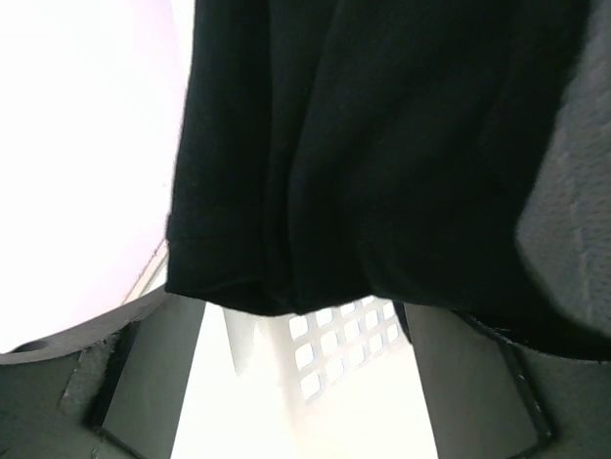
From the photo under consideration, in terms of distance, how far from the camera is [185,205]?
0.313ft

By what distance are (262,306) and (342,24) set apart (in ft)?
0.239

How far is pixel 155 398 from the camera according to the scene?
0.335 feet

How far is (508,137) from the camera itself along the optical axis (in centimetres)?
7.5

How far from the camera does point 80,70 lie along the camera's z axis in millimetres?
191

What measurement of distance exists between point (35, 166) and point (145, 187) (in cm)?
8.2

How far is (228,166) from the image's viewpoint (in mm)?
96

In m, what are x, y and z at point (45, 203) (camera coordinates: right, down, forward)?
(-0.161, -0.016, 0.236)

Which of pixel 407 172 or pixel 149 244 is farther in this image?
pixel 149 244

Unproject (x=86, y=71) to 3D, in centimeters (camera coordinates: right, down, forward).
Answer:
(-11.1, -8.0, 19.3)

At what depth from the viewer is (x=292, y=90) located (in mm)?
92

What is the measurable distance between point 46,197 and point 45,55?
0.092 m

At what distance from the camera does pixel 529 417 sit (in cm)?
6.6

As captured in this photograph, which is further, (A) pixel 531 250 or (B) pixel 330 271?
(B) pixel 330 271

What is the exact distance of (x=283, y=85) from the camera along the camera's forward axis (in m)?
0.093

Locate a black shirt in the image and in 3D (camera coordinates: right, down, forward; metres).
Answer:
[365, 140], at (0.013, -0.020, 0.086)

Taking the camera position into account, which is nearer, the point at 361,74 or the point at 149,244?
the point at 361,74

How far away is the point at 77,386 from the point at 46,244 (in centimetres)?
23.8
